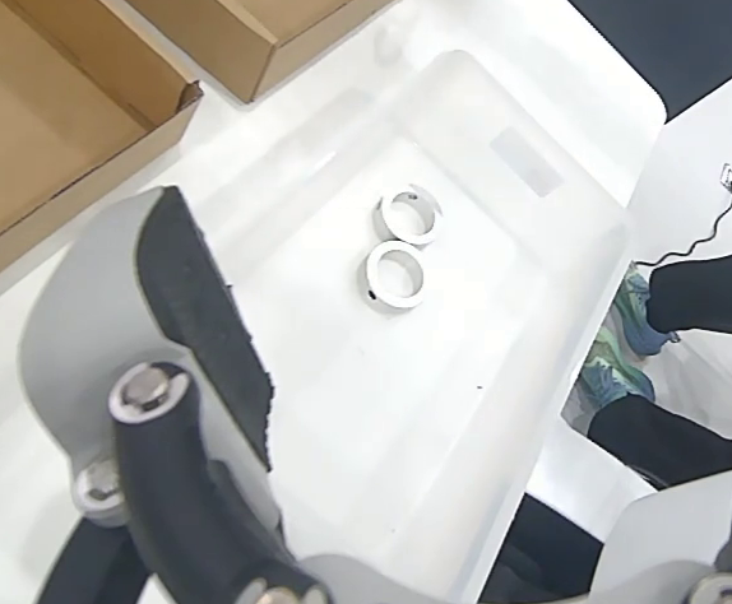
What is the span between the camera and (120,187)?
0.39m

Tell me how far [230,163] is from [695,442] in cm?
97.2

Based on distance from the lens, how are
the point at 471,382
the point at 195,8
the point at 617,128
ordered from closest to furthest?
the point at 195,8 < the point at 471,382 < the point at 617,128

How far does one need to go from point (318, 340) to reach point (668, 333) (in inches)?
48.36

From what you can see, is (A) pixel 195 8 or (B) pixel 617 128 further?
(B) pixel 617 128

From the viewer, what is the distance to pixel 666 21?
1053mm

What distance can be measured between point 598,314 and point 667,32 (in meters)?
0.97

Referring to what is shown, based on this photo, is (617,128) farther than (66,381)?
Yes

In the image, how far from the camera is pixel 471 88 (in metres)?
0.42

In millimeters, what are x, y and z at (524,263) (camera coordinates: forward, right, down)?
(494, 130, -31)

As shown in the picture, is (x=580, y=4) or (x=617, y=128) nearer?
(x=617, y=128)

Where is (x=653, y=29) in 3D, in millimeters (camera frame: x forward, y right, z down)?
(1084, 567, -544)

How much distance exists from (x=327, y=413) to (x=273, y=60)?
0.23 meters

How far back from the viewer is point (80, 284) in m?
0.10

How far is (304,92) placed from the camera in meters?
0.46

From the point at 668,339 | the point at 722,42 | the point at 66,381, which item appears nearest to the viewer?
the point at 66,381

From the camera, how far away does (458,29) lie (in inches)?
21.86

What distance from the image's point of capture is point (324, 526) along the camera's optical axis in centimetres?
37.8

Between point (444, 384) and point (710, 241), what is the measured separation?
1.80 metres

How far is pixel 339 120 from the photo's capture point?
46.8 cm

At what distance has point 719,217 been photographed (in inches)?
75.59

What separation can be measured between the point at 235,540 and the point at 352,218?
0.38m

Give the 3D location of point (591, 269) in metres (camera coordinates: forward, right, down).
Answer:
(0.460, 0.175, -0.023)
